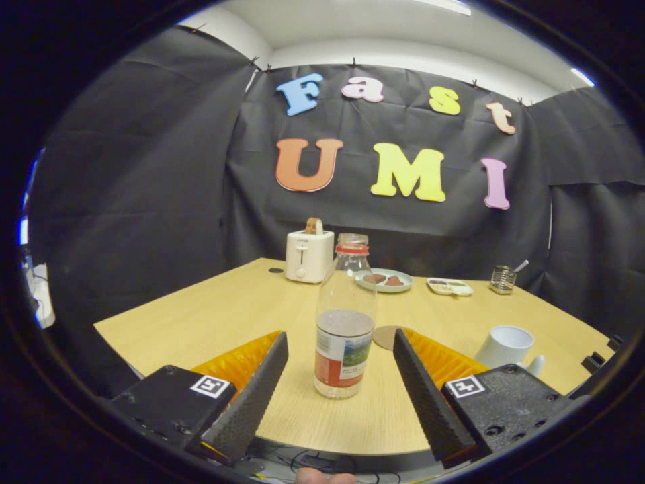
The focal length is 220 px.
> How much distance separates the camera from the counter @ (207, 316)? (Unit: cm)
approx. 36.1 centimetres
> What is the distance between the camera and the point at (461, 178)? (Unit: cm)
approx. 87.2 centimetres
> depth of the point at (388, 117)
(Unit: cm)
approx. 93.7 centimetres
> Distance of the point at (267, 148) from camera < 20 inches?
no
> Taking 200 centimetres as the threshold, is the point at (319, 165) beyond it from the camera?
no
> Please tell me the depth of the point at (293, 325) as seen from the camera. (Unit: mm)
approx. 376 millimetres
